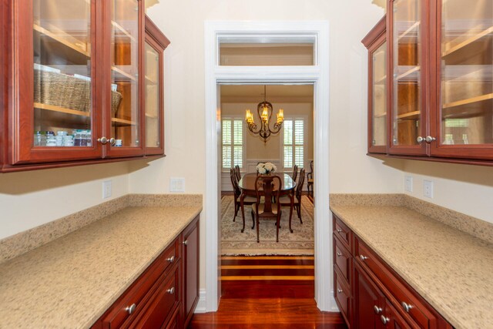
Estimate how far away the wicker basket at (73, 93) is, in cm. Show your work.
Edge pixels: (34, 85), (121, 99)
Real size ≈ 35.8 cm
Apparent size = √((121 − 34)² + (99 − 85)²) = 88 px
Focal length ≈ 250 px
Distance = focal length × real size / apparent size = 250 × 35.8 / 88 = 101.7 cm
